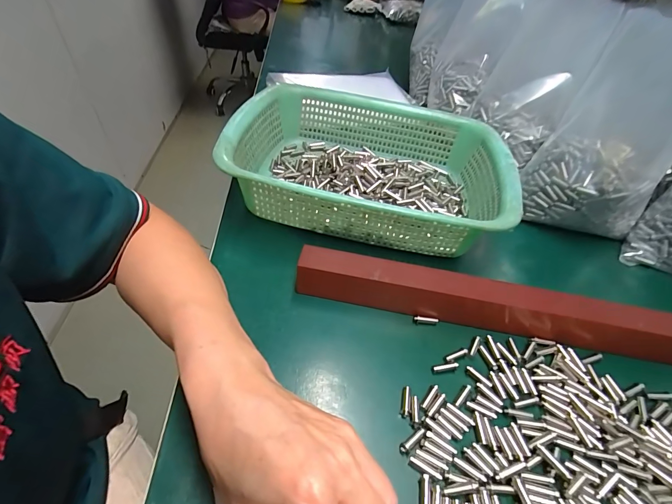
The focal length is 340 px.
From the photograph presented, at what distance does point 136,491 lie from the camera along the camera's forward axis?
1.064ft

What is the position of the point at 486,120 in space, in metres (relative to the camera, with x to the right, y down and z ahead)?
(0.193, -0.168, 0.437)

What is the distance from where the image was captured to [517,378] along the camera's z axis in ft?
0.874

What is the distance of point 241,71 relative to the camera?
6.818 ft

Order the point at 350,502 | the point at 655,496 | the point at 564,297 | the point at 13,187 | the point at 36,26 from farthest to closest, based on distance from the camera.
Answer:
the point at 36,26 > the point at 564,297 > the point at 655,496 > the point at 13,187 > the point at 350,502

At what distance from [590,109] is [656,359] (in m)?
0.268

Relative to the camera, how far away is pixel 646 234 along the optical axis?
1.243ft

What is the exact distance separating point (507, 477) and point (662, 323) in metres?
0.188

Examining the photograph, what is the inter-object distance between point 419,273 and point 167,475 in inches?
8.75

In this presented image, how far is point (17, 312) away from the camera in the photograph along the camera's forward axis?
0.658 feet

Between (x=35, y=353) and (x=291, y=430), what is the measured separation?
0.176m

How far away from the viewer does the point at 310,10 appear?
1141mm

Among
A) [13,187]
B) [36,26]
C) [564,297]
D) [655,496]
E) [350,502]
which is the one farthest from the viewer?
[36,26]

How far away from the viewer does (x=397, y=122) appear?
1.477 ft

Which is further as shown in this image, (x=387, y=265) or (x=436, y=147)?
(x=436, y=147)

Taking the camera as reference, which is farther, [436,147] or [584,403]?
[436,147]

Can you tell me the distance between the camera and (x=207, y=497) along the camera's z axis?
197 mm

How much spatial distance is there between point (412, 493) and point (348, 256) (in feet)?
0.564

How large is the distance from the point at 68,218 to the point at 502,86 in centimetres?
47.7

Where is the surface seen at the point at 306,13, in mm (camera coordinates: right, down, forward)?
(-102, -823, 1177)

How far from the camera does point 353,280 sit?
0.282m

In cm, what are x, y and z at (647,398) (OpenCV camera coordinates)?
(24.2, 11.4, 26.5)

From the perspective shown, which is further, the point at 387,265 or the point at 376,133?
the point at 376,133
